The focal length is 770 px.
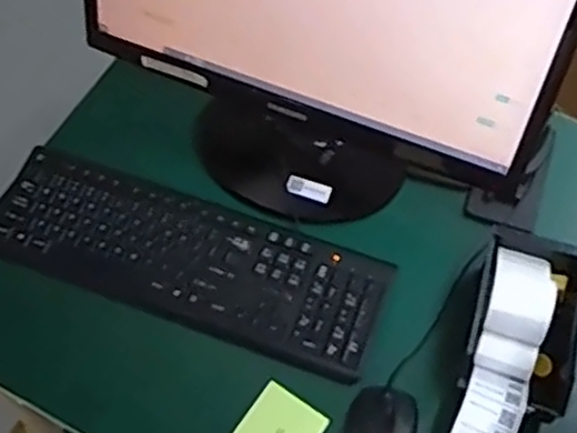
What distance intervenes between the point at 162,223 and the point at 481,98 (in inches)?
14.73

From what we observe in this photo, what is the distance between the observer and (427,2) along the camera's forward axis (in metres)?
0.72

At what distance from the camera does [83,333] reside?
855 mm

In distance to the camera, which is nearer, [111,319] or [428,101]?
[428,101]

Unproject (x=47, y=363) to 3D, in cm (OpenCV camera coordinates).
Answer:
(-26.2, 16.0, 85.2)

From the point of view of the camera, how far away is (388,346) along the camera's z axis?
81.0cm

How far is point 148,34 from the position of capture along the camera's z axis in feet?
2.81

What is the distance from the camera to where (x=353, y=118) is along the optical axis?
2.727ft

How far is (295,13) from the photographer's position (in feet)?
2.59

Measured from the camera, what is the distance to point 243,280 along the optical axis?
2.777 ft

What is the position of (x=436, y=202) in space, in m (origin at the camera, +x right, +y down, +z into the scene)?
(0.175, -0.016, 0.908)

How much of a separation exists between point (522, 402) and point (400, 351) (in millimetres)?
133

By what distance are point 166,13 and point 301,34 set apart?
149mm

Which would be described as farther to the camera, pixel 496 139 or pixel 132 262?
pixel 132 262

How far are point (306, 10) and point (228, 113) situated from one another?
0.23 metres

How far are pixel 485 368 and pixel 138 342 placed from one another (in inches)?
14.43

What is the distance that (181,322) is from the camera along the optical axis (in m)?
0.84

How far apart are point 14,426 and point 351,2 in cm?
120.2

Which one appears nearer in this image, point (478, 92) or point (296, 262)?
point (478, 92)

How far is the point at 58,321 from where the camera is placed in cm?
86.0

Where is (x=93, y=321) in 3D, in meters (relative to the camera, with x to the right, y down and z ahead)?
(-0.213, 0.115, 0.856)
